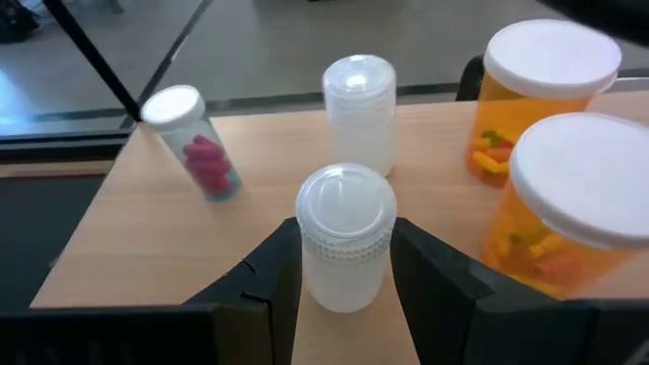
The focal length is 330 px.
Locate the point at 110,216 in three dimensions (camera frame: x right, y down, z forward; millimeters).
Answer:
(-126, 20, 192)

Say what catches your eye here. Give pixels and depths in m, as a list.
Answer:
- white medicine bottle [347,228]: 0.097 m

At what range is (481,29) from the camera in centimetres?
178.2

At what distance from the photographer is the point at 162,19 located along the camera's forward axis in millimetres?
2420

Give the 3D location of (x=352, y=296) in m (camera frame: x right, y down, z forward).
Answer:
(0.011, 0.043, 0.125)

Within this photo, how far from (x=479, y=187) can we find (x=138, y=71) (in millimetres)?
2312

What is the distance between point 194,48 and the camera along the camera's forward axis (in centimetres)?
209.4

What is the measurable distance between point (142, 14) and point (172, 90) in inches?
119.22

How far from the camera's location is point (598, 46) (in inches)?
4.82

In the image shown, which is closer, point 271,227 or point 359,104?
point 359,104

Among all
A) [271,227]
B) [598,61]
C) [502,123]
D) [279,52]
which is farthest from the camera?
[279,52]

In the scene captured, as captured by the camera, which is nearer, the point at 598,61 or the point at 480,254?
the point at 598,61

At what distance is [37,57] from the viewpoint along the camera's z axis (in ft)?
7.643

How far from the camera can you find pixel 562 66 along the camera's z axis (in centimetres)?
11.9

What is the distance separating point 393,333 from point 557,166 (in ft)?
0.282

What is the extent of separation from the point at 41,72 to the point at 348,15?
2075mm

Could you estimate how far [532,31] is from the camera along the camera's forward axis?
0.438 feet

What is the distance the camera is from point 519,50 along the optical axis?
0.421 feet
